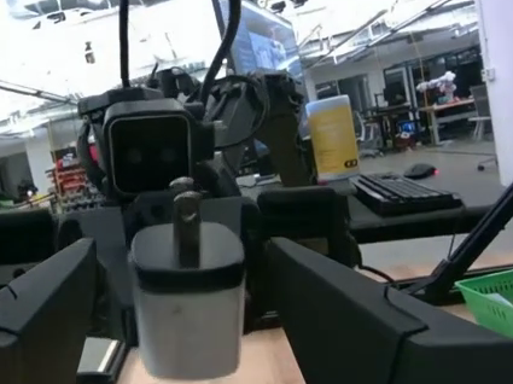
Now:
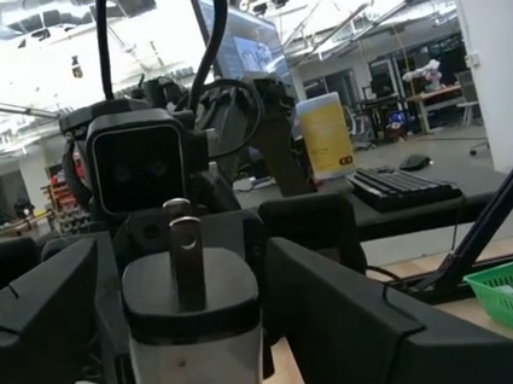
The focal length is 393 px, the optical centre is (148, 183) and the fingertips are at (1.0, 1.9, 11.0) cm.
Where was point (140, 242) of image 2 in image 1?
[147, 219]
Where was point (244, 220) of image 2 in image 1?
[243, 205]
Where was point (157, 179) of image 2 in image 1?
[165, 164]
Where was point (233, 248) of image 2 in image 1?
[227, 224]
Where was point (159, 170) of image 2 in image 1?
[168, 157]
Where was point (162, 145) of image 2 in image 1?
[172, 133]
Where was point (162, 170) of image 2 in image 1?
[170, 157]
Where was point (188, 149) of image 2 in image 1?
[196, 138]
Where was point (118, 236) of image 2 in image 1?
[128, 212]
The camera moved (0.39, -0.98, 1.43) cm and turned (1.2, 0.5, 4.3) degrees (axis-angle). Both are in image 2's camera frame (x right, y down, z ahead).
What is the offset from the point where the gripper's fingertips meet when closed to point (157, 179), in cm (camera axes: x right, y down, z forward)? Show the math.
Match in image 1: (165, 164)
Lens distortion: small
Without the rotation = (165, 164) rotated by (-1.2, -0.5, -4.3) degrees = (160, 171)
Shift in y = 171 - 179 = -8 px, too small to triangulate
Depth by eye ≈ 18.8 cm
Right of the camera = (x - centre x) · depth / focal length = (157 - 148) · 18.8 / 393 = 0.4 cm
Down from the camera = (y - centre y) · depth / focal length = (179 - 183) · 18.8 / 393 = -0.2 cm
Offset = (right, down, depth) - fingertips = (0.4, -0.2, 18.8) - (1.0, 1.9, 11.0) = (-0.6, -2.1, 7.8) cm
Is that point where the fingertips would close? no
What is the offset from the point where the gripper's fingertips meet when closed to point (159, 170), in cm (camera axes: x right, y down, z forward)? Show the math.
Match in image 1: (168, 157)
Lens distortion: small
Without the rotation = (168, 157) rotated by (-1.2, -0.5, -4.3) degrees = (163, 164)
Shift in y = 164 - 170 = -6 px, too small to triangulate
Depth by eye ≈ 18.7 cm
Right of the camera = (x - centre x) · depth / focal length = (159 - 148) · 18.7 / 393 = 0.5 cm
Down from the camera = (y - centre y) · depth / focal length = (170 - 183) · 18.7 / 393 = -0.6 cm
Offset = (right, down, depth) - fingertips = (0.5, -0.6, 18.7) - (1.0, 1.9, 11.0) = (-0.5, -2.5, 7.7) cm
Is that point where the fingertips would close? no
